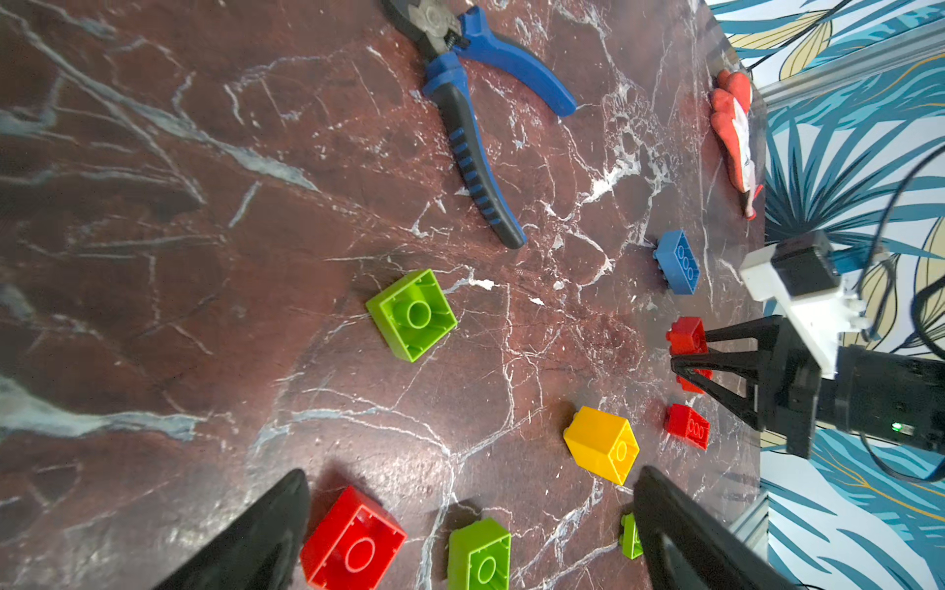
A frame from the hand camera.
[request] Suppose the robot picks up the small yellow plastic brick at <598, 435>, then the marble. Which way does its hand move between the picks, right or left?
[reply] left
[request] Cutting a strip off one side of this photo to lose the small yellow plastic brick at <598, 435> but keep the marble, which side should I cut, left or right?
[reply] right
[request] With only the camera's flash lighting them and equally reflective surfaces, which should I tell someone will look brighter, the small yellow plastic brick at <598, 435> or the marble?
[reply] the marble
[request] Someone says the marble is farther from the camera than the small yellow plastic brick at <598, 435>. Are they right?
[reply] no
